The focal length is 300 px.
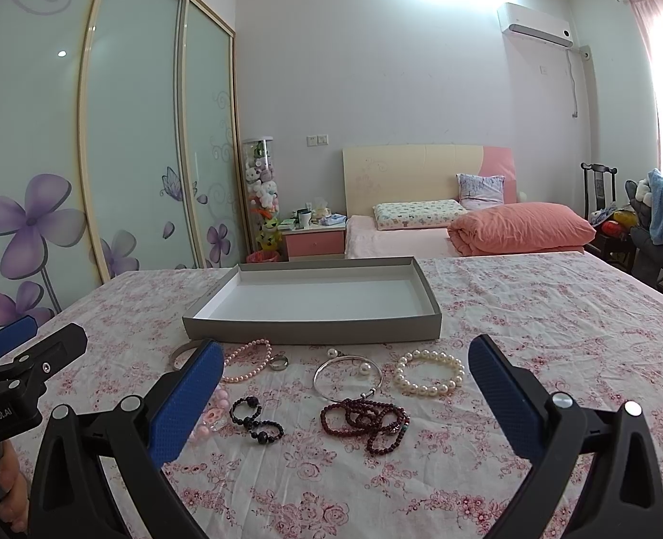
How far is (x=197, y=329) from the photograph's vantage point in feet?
1.156

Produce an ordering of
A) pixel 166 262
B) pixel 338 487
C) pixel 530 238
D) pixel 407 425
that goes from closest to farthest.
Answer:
pixel 338 487 < pixel 407 425 < pixel 530 238 < pixel 166 262

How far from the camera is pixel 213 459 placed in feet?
0.625

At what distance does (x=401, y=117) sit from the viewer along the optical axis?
2123 mm

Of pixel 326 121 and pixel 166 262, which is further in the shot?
pixel 326 121

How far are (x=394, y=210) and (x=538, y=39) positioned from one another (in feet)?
7.821

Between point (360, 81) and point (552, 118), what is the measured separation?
1.869 m

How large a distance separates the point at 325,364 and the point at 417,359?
9.9 centimetres

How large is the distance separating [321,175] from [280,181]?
34.7 centimetres

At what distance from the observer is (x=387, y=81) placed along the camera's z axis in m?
2.023

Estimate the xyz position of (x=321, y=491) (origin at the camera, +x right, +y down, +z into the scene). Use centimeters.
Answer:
(-1.0, 15.7, 16.5)

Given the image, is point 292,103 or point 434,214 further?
point 292,103

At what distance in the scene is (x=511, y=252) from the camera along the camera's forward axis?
44.65 inches

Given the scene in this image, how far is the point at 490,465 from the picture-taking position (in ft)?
0.523

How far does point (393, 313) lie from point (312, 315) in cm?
11.1

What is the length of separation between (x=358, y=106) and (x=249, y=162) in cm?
98.6

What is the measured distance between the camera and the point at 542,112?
1.932m

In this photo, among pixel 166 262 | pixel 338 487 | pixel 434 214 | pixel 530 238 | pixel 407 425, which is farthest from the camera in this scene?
pixel 434 214

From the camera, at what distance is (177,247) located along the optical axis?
1.520 m

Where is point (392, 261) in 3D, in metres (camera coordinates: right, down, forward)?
(0.107, -0.013, 0.507)

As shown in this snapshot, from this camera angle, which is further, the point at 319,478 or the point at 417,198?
the point at 417,198

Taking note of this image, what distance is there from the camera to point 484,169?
83.23 inches

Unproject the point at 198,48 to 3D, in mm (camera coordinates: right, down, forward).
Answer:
(-944, -1494, 1450)
